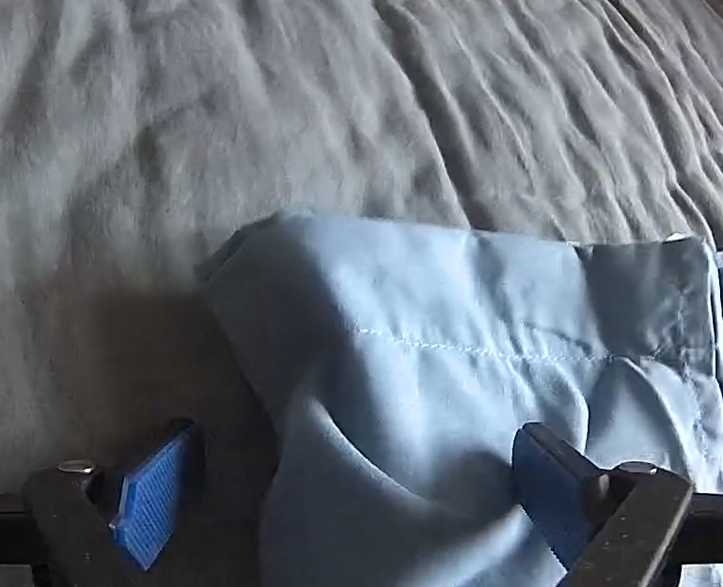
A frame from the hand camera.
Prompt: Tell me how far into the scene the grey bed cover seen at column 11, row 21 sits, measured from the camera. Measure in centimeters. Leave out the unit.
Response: 18.9

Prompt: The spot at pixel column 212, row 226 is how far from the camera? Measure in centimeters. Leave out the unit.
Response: 18.5

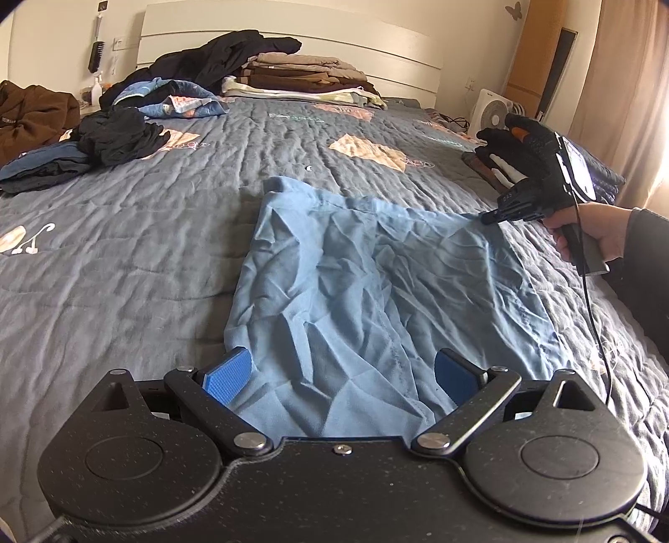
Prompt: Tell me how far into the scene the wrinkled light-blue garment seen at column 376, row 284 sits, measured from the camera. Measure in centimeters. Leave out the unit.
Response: 31.8

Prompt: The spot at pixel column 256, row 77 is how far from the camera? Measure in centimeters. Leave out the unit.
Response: 101.7

